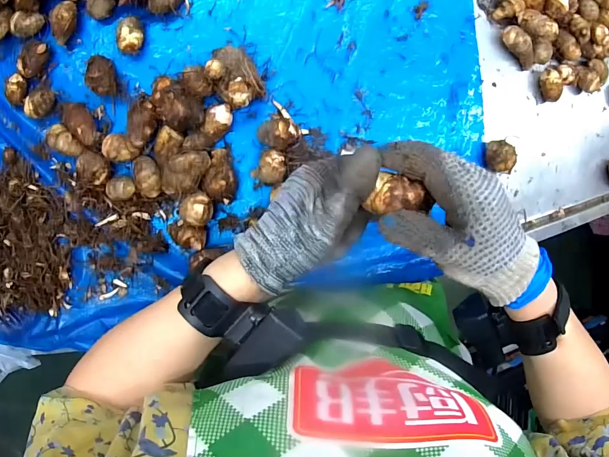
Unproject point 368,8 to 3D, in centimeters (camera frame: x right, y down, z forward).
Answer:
(8.0, -28.1, 43.5)

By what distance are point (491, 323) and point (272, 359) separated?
0.584ft

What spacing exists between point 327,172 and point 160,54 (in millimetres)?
314

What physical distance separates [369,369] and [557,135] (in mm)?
467

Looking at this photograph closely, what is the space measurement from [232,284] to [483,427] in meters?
0.187

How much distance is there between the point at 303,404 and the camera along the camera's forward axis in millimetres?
218

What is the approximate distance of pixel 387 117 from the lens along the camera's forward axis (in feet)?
1.513

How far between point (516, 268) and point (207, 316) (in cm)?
21.7

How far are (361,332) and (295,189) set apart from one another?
141mm

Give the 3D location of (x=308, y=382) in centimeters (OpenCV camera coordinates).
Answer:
(0.2, 10.0, 23.9)

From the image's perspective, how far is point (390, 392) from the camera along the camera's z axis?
0.746 ft

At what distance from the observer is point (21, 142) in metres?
0.416

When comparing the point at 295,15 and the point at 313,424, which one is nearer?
the point at 313,424

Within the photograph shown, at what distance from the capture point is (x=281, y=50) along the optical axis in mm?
439

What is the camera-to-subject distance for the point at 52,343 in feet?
1.431

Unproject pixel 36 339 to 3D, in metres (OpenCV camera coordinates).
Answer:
(-0.383, 0.165, 0.441)

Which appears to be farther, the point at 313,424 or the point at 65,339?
the point at 65,339

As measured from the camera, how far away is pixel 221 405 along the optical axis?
0.216 meters

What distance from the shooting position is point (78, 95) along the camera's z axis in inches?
16.54

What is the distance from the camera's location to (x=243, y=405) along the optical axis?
0.705ft
